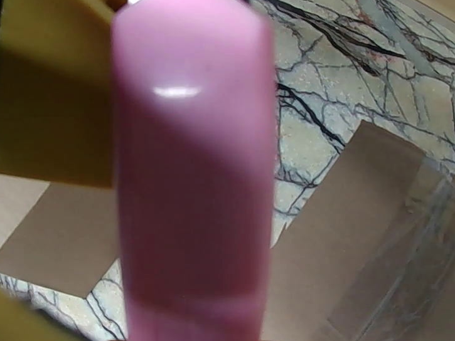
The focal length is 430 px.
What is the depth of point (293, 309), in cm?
19.0
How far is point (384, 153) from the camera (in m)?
0.22
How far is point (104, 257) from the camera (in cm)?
36.2
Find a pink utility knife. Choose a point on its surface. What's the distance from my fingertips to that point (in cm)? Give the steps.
Where the fingertips would meet: at (203, 326), depth: about 9.0 cm
Pink utility knife: at (191, 49), depth: about 5.9 cm
Ahead = object depth - fingertip depth = 5.9 - 9.0 = -3.1 cm
Right of the fingertips: about -0.3 cm
Down from the fingertips: about -5.8 cm
Total distance = sqrt(ahead^2 + right^2 + down^2) = sqrt((-3.1)^2 + (-0.3)^2 + (-5.8)^2) = 6.6 cm
